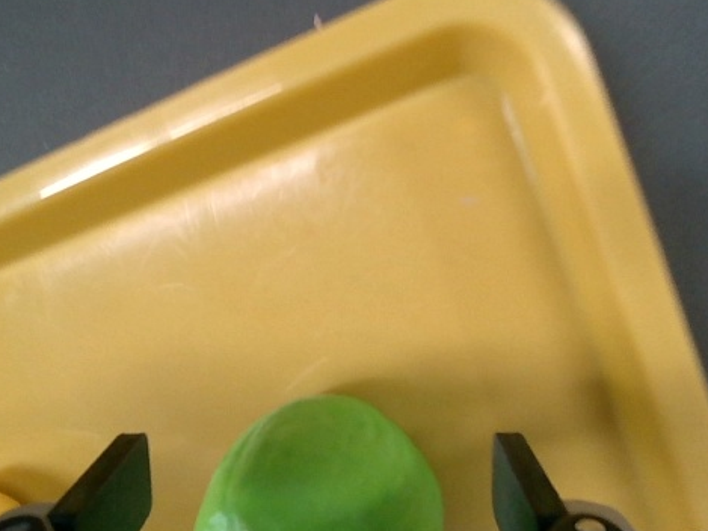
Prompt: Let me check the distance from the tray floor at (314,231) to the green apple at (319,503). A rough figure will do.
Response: 10 centimetres

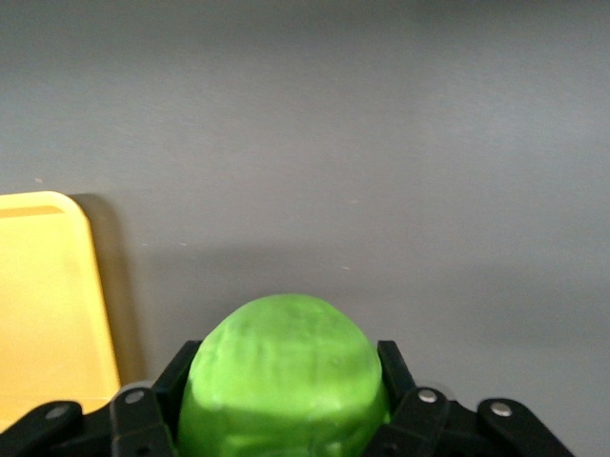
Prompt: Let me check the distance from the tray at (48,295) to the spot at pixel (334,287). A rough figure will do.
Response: 32 centimetres

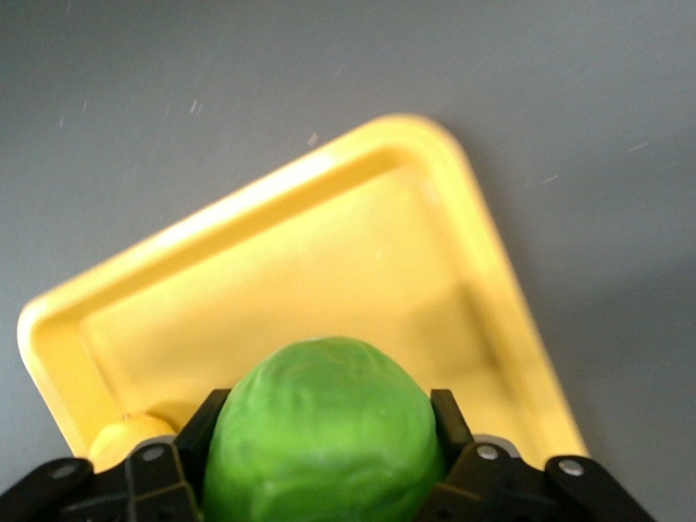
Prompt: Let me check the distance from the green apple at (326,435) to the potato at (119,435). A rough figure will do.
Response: 24 centimetres

